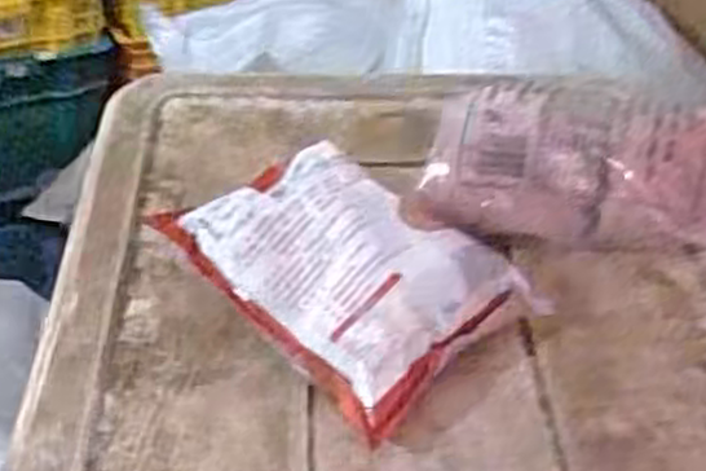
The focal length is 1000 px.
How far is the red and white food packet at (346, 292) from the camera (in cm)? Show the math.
Endpoints: (159, 212), (388, 438)
Physical size ~ 22.1 cm
Size in the image = sqrt((388 - 159)**2 + (438 - 212)**2) = 322 px
Distance = focal length * physical size / size in the image = 1000 * 22.1 / 322 = 68.6 cm
